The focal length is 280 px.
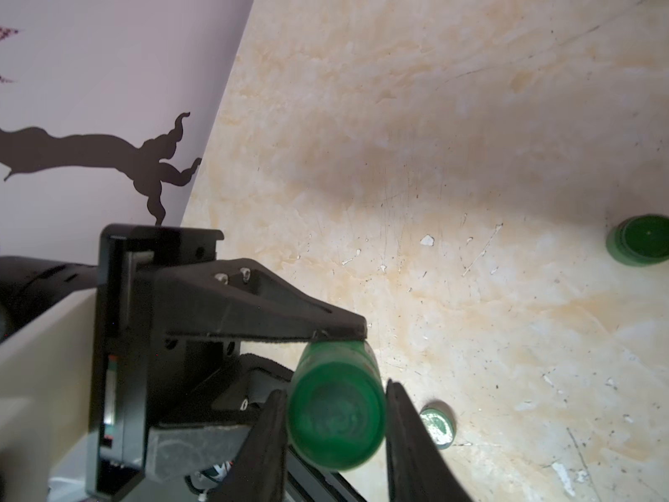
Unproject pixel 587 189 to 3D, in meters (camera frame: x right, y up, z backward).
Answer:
(0.214, 0.049, -0.238)

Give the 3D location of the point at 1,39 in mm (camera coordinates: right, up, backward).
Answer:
(-424, 251, -344)

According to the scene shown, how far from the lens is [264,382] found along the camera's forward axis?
0.485 feet

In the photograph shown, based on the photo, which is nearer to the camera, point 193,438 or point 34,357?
point 34,357

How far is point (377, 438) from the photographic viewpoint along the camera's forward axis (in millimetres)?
90

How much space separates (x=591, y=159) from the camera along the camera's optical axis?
0.238 meters

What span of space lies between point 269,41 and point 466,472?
602 millimetres

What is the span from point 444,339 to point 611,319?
0.126 metres

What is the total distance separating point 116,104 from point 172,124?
0.301 feet

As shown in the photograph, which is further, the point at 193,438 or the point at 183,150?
the point at 183,150

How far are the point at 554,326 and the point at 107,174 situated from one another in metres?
0.652

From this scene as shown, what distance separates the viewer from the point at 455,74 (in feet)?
0.996

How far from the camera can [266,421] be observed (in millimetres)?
78

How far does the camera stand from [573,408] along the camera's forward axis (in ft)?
0.752

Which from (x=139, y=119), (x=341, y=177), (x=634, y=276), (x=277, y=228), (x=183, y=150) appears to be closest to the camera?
(x=634, y=276)

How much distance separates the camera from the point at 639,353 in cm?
21.4

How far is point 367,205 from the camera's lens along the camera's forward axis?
1.119ft
